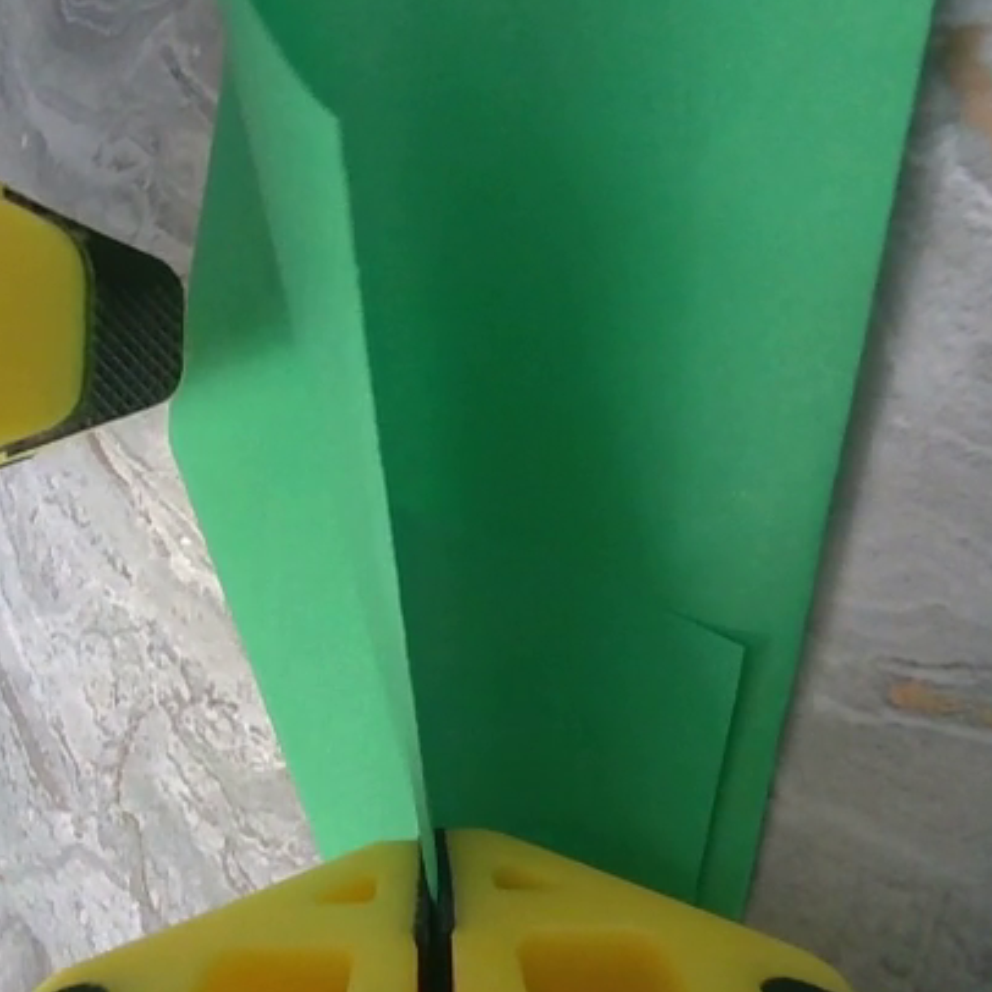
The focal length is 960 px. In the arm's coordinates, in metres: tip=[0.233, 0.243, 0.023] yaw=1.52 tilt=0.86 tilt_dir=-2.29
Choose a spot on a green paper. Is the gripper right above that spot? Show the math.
Green paper: pixel (550, 186)
Spot straight below the gripper: (504, 854)
Error right in the picture ≈ 0.012 m
Error up in the picture ≈ 0.068 m
Picture right, in the arm's axes = (cos(yaw), sin(yaw)) = (cos(1.52), sin(1.52)) = (0.051, 0.999)
Picture up, in the arm's axes = (-sin(yaw), cos(yaw)) = (-0.999, 0.051)
Move = error right × picture right + error up × picture up = 0.012 × (0.051, 0.999) + 0.068 × (-0.999, 0.051) = (-0.067, 0.015) m
Target = tip + move = (0.233, 0.243) + (-0.067, 0.015) = (0.166, 0.258) m
Distance to move = √((-0.067)² + 0.015²) = 0.069 m
Lined up (within 0.02 m)? 0.069 ≥ 0.02, so no
